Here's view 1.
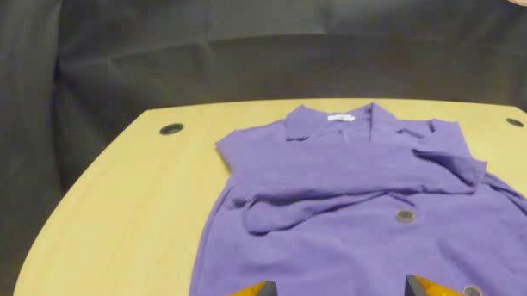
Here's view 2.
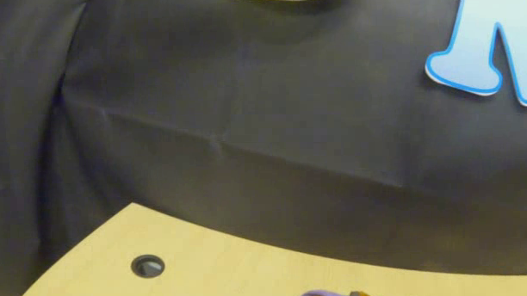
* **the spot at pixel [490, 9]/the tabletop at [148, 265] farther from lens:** the tabletop at [148, 265]
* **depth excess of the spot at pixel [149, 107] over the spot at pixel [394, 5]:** 18.7 cm
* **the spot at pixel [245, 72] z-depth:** 43.5 cm
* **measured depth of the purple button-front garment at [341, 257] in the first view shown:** 24.2 cm
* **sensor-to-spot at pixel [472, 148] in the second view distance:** 32.9 cm
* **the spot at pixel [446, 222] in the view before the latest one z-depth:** 25.4 cm
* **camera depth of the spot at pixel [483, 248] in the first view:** 20.3 cm
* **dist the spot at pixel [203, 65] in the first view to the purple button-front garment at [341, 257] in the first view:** 66.8 cm
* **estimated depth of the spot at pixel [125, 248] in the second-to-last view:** 30.4 cm
